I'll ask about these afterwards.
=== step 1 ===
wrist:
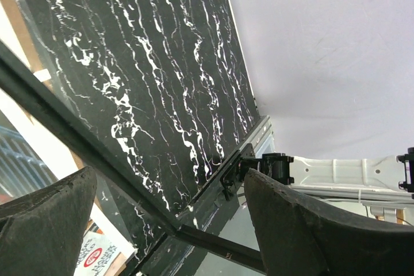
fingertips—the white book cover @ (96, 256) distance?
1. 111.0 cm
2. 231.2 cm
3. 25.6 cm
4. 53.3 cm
3. 25.6 cm

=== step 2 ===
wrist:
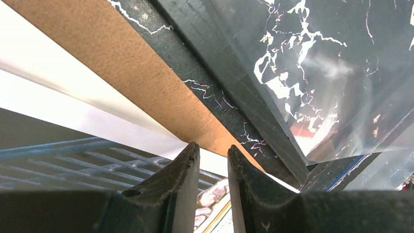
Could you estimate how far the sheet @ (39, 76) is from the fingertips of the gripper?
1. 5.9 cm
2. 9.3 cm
2. 9.3 cm

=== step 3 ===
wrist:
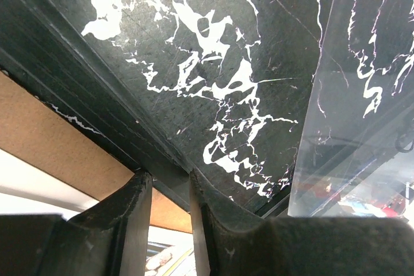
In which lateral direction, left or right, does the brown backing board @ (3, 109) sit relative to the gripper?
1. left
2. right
1. left

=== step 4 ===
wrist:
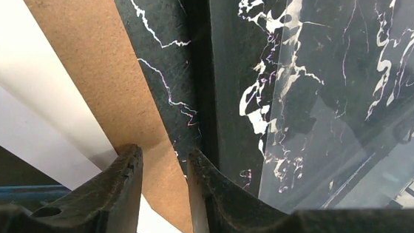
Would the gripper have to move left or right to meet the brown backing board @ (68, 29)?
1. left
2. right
1. left

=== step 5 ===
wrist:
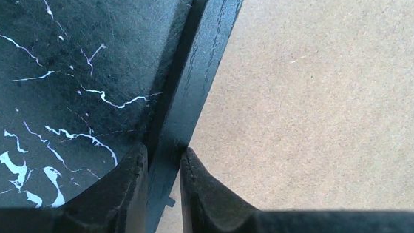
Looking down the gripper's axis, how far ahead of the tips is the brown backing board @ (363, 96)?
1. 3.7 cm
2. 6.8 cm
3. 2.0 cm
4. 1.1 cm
1. 3.7 cm

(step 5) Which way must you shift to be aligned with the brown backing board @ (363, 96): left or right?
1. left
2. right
2. right

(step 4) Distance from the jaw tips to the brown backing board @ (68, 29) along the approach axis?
0.6 cm

